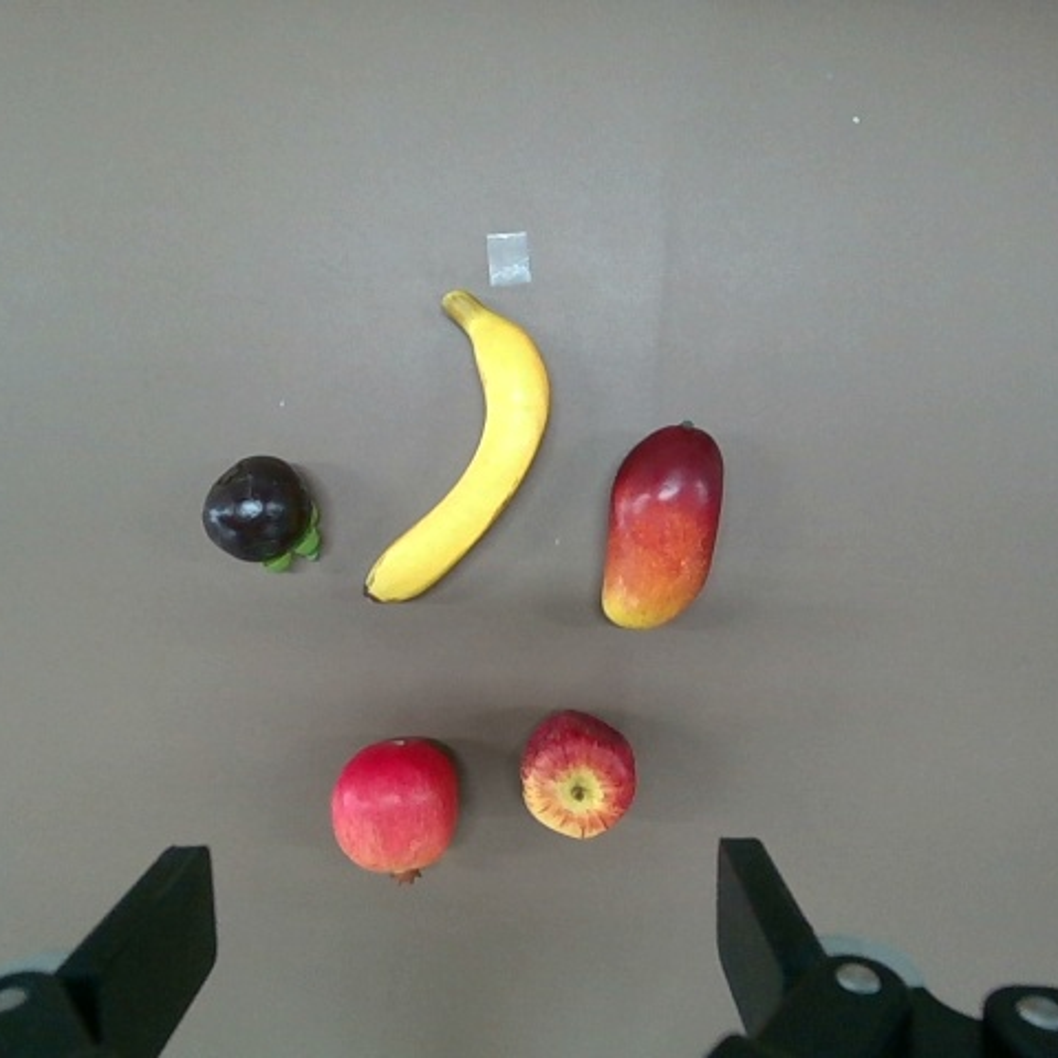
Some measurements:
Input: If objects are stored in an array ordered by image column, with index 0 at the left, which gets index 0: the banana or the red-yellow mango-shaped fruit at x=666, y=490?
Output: The banana
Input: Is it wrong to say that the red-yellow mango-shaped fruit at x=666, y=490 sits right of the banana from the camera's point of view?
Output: No
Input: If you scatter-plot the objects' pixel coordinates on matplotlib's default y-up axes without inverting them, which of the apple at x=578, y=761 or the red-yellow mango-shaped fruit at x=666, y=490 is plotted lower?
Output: The red-yellow mango-shaped fruit
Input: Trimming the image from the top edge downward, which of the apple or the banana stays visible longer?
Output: The apple
